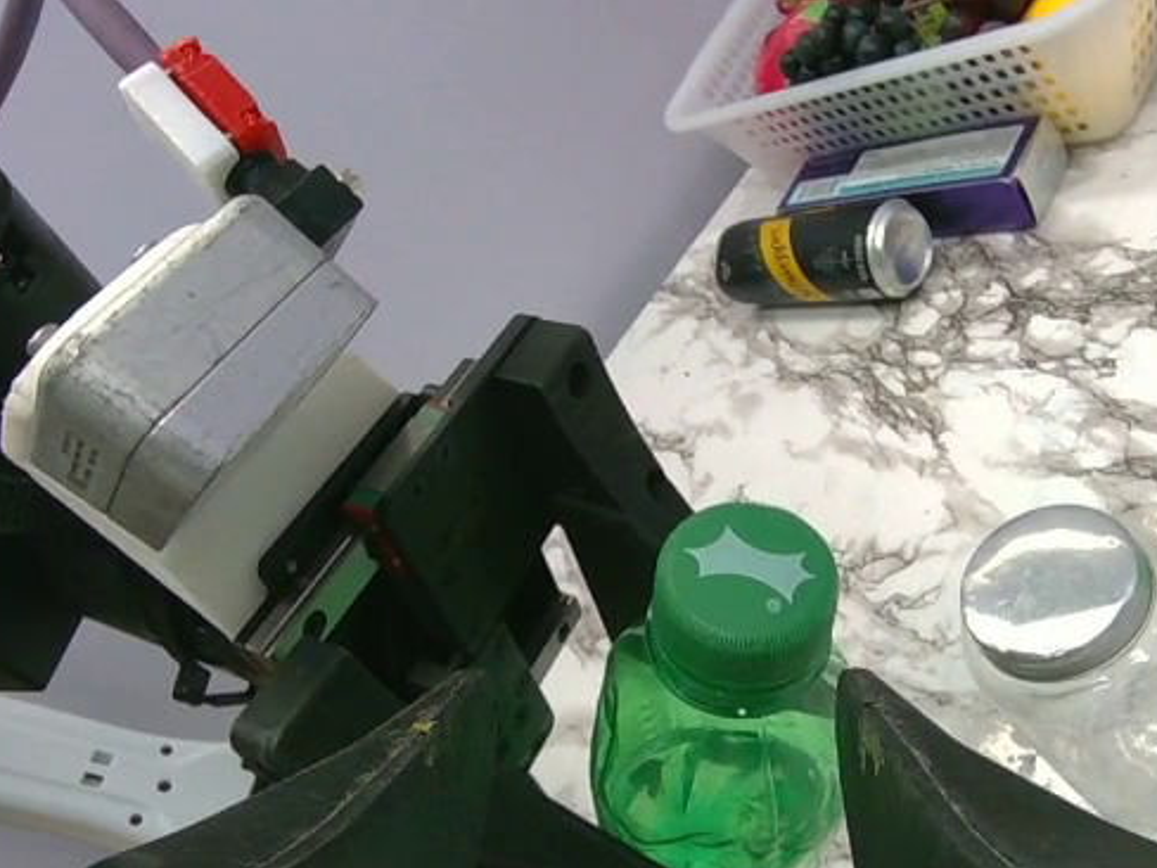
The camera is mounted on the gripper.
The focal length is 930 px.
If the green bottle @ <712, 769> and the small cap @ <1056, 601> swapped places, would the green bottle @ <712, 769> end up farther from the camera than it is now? yes
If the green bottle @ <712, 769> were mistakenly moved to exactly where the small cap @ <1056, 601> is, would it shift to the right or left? right
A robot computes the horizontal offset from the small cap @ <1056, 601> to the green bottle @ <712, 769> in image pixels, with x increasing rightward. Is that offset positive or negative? negative
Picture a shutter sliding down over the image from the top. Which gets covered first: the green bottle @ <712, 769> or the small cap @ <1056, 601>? the small cap
